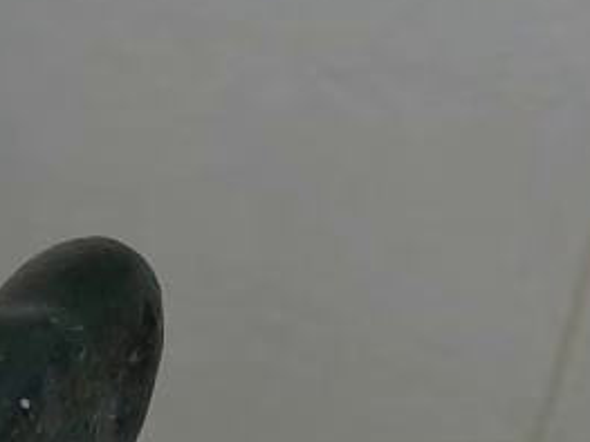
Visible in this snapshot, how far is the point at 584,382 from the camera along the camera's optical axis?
59.7 centimetres

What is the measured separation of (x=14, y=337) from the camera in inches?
3.01

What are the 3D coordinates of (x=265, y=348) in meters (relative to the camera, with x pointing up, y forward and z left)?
(-0.084, 0.607, 0.018)

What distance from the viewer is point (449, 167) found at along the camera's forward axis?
53.1 cm

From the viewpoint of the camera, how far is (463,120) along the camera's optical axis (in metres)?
0.516

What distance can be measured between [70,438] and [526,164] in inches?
18.76

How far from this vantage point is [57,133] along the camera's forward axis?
21.49 inches

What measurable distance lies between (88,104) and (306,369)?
221 mm

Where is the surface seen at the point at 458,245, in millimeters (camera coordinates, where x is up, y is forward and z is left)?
(-15, 556, -101)

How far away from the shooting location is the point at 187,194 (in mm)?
557

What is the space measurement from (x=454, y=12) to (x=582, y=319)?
0.220 m

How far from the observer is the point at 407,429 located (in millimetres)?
630

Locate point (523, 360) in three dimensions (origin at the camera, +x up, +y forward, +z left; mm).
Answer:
(-92, 593, -151)

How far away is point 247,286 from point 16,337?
510 millimetres

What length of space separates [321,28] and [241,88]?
0.058m

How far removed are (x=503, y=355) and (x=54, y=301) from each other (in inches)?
21.23

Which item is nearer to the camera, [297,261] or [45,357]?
[45,357]

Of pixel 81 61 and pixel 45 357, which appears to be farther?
pixel 81 61

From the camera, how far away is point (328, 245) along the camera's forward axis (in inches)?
22.24

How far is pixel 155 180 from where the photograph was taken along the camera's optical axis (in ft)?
1.819
